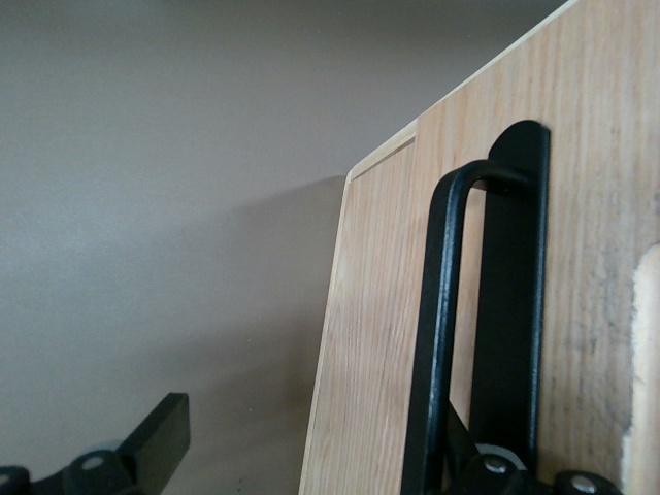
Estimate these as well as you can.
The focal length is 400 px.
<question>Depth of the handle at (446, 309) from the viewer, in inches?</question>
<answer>4.9 in.</answer>
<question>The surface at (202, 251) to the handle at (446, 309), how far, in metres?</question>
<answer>0.279 m.</answer>
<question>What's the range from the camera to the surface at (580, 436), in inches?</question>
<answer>4.5 in.</answer>
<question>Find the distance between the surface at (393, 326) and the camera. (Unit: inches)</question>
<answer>9.4 in.</answer>
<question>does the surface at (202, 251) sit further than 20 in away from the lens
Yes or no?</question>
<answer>No.</answer>
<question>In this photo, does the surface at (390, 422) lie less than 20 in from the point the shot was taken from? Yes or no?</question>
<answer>Yes.</answer>
